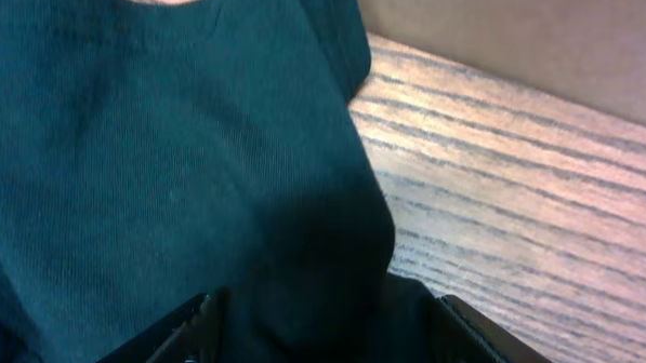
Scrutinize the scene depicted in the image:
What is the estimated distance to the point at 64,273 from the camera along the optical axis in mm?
103

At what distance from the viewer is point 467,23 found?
11.7 centimetres

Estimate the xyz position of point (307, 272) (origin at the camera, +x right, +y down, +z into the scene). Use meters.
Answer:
(-0.005, 0.027, 0.105)

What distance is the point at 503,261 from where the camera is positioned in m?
0.112

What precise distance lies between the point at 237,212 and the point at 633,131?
0.144 meters

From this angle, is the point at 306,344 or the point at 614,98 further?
the point at 614,98

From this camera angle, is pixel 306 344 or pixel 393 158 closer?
pixel 306 344

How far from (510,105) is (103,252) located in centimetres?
14.6

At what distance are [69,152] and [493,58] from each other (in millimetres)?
149

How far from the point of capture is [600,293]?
110 mm

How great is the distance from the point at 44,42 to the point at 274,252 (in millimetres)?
105

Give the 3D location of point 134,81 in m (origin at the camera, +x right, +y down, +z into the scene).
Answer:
(-0.065, -0.035, 0.121)

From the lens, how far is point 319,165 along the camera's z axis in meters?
0.110

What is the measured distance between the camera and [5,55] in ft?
0.381

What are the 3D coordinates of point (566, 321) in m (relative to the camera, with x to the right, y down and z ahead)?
(0.076, 0.044, 0.107)

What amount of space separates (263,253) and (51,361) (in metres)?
0.067

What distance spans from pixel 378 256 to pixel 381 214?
13mm

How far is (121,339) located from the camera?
9.9 cm

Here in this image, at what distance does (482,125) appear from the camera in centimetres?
12.6

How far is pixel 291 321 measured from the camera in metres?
0.101
